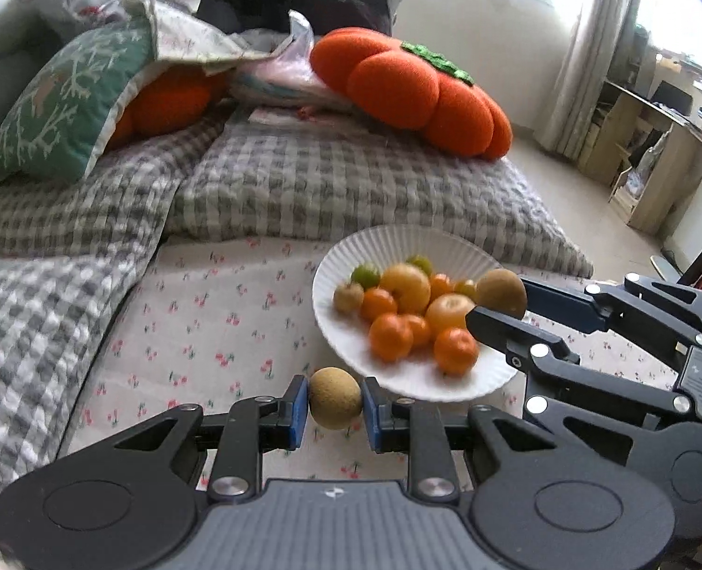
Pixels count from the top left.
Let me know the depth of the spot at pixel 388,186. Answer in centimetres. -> Approx. 41.5 centimetres
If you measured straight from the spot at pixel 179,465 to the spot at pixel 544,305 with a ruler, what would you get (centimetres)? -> Approx. 16.6 centimetres
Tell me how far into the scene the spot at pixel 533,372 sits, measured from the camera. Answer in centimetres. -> Approx. 11.3 centimetres
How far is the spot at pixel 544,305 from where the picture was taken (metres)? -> Approx. 0.155 metres
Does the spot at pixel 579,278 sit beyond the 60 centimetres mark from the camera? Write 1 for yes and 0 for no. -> 0
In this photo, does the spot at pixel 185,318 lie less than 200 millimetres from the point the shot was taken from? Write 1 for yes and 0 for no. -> 0
